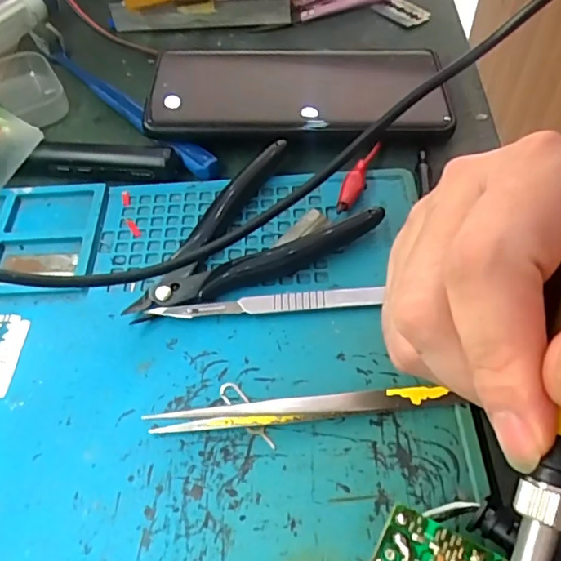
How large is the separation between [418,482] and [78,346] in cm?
14.7

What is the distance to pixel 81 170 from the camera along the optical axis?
0.933 feet

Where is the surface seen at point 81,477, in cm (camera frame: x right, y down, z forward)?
(-7.4, 7.3, 19.2)

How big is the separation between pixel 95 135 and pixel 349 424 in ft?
0.76

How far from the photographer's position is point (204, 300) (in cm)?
23.2

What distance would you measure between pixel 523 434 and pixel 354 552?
83mm

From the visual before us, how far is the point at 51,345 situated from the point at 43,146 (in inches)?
4.79

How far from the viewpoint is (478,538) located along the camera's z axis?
0.537 feet

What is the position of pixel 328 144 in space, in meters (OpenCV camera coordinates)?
(0.026, -0.073, 0.291)

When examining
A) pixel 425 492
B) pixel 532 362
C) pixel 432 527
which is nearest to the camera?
pixel 532 362

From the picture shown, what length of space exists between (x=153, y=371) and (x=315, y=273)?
85 millimetres

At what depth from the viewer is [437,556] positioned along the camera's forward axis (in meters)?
0.15

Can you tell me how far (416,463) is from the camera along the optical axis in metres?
0.19

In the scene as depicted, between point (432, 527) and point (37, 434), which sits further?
point (37, 434)

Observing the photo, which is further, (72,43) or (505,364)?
(72,43)

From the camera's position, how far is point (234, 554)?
175 mm

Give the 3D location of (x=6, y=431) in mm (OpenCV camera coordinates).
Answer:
(-109, 60, 204)

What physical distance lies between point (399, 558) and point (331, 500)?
0.121ft

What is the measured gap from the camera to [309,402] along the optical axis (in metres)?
0.20

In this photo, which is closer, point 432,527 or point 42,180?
point 432,527

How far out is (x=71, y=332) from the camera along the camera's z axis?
230mm

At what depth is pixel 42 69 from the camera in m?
0.35

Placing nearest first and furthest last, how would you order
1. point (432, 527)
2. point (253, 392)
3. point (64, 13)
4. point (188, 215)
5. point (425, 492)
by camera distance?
point (432, 527), point (425, 492), point (253, 392), point (188, 215), point (64, 13)
